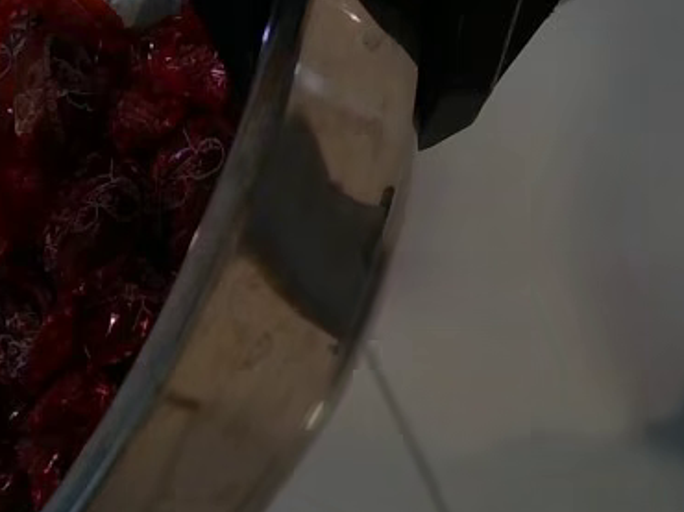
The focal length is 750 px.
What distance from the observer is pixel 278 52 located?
0.064m

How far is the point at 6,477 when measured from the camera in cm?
14.2

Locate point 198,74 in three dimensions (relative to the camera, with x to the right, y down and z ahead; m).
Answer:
(-0.027, -0.034, 0.137)

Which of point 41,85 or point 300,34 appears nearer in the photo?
point 300,34

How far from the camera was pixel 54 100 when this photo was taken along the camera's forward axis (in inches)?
5.90

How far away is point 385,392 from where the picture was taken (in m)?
0.648

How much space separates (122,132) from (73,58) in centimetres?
2.7

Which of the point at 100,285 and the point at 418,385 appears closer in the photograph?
the point at 100,285

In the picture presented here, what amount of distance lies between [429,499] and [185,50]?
0.571m

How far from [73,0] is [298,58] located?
0.121 m

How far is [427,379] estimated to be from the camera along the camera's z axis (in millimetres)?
648

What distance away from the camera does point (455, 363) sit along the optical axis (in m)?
0.649

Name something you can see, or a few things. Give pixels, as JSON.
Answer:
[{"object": "steel bowl", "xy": [239, 333]}]

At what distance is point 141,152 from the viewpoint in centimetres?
14.1

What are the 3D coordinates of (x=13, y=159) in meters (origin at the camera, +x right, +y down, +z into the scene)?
(-0.068, -0.020, 0.150)

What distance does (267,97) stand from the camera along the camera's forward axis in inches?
2.48

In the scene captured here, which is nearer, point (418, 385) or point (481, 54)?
point (481, 54)
